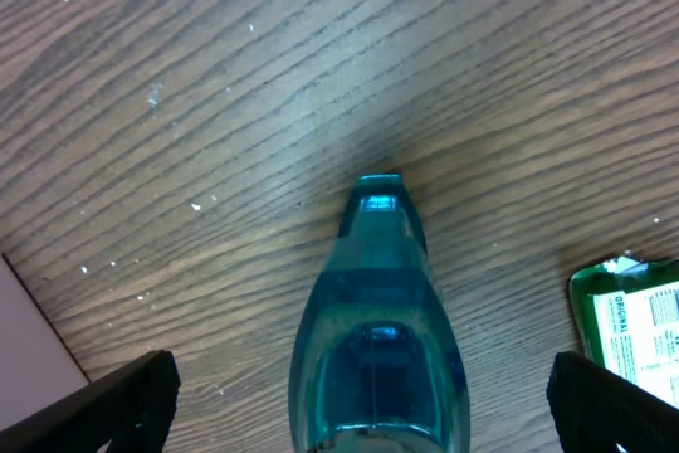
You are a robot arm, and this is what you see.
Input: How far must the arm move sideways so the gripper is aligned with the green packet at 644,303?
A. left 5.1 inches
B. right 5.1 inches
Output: B
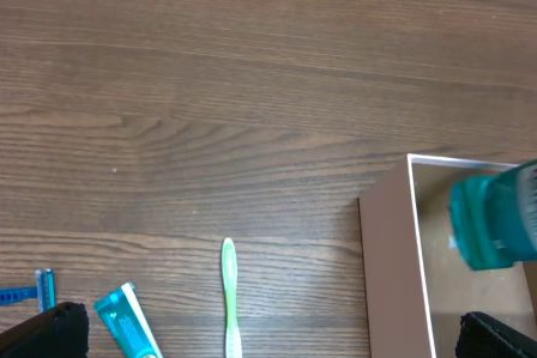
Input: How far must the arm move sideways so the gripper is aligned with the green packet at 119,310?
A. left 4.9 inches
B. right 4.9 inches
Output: A
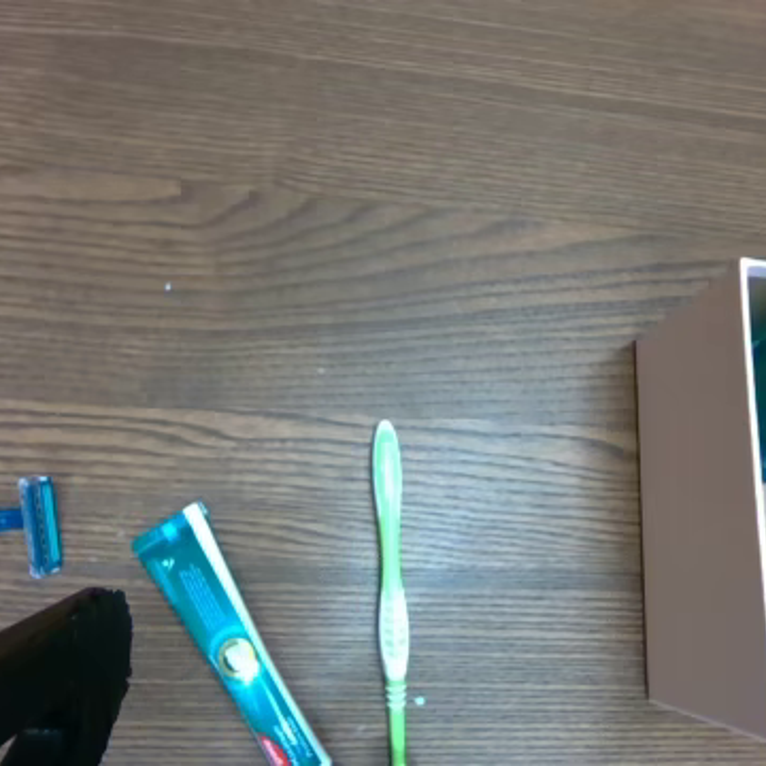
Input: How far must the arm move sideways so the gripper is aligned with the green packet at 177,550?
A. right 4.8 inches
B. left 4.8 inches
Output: B
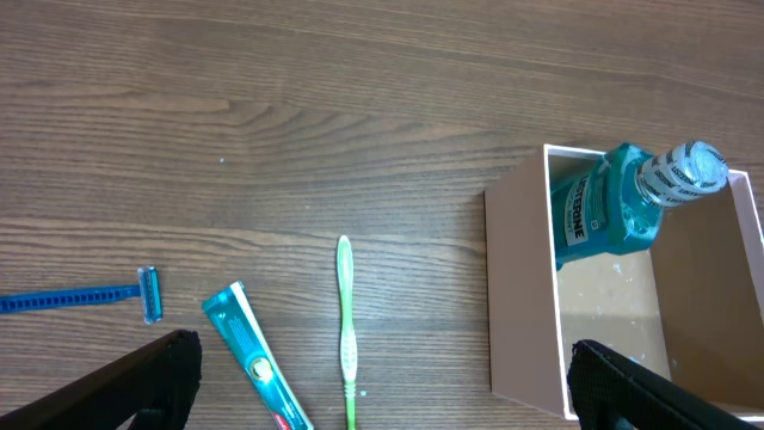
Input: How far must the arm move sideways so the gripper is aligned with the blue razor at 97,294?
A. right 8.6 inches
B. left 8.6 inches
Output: B
